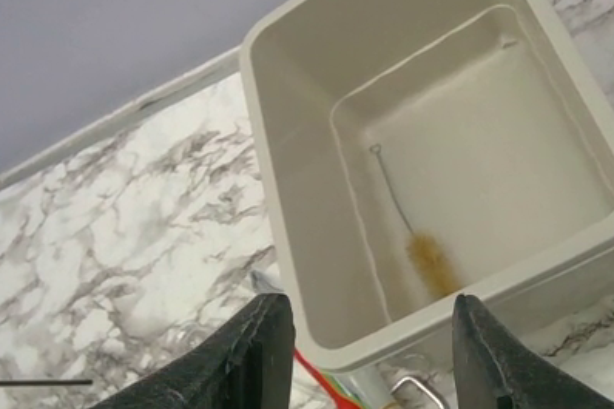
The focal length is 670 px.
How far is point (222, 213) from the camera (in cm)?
66.9
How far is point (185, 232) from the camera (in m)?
0.685
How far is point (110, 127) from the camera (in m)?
0.830
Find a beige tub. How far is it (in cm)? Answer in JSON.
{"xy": [415, 59], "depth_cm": 56.7}
